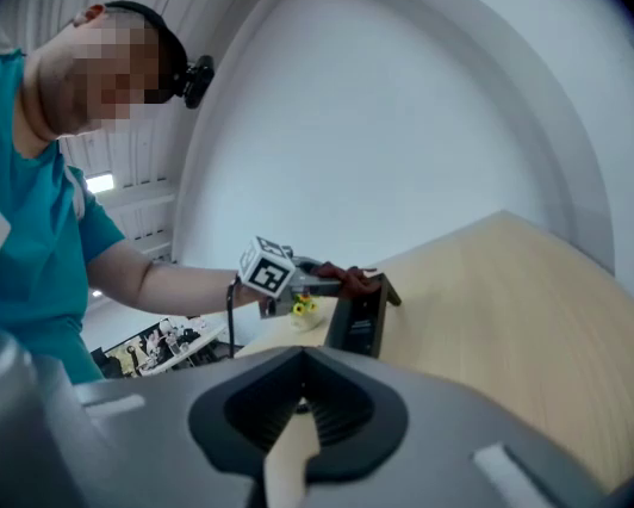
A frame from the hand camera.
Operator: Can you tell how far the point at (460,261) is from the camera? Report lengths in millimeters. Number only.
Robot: 418
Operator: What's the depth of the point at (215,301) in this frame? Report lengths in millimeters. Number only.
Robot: 309
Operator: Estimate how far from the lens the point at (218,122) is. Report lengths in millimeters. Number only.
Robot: 1232
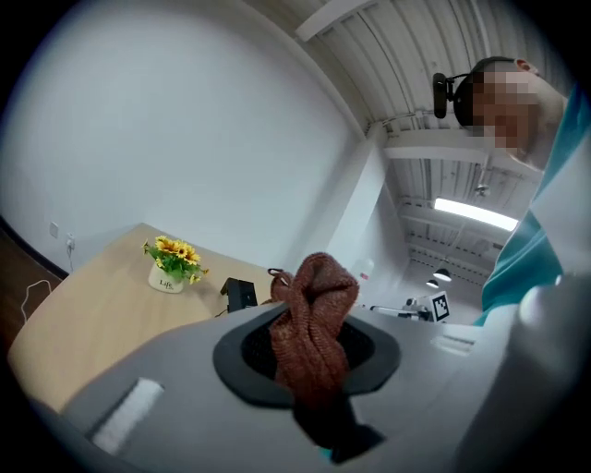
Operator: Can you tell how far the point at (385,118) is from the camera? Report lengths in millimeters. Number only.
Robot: 1262
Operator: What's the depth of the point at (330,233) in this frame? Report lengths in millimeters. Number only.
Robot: 1276
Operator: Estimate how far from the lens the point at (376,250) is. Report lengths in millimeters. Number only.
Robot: 2481
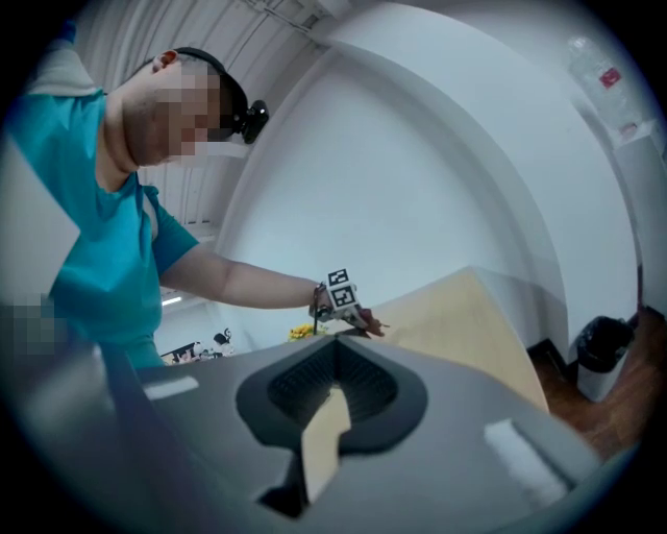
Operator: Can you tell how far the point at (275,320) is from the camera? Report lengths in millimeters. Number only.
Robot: 1905
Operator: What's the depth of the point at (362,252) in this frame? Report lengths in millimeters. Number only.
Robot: 980
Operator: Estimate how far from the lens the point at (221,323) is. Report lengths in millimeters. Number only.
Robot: 4027
